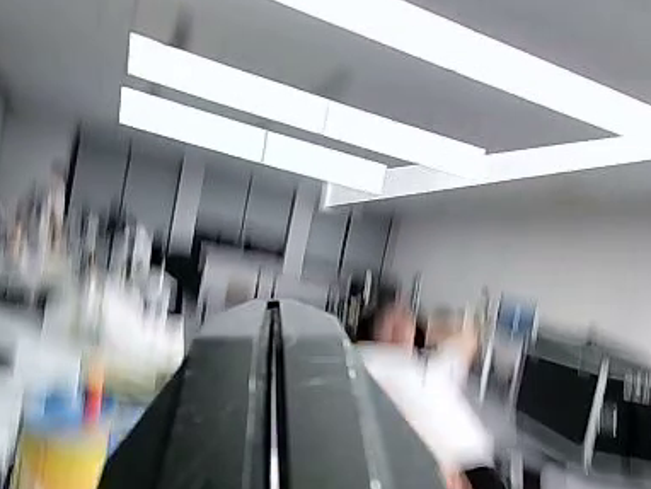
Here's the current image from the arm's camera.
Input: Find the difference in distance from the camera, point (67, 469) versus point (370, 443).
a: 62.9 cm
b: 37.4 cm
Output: b
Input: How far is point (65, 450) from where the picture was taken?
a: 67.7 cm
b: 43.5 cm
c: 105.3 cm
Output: b
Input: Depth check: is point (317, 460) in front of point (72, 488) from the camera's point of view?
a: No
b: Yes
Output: b
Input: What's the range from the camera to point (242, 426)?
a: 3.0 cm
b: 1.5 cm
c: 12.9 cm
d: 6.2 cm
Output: d
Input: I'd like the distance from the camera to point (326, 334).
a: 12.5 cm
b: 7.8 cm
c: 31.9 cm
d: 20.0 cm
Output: b
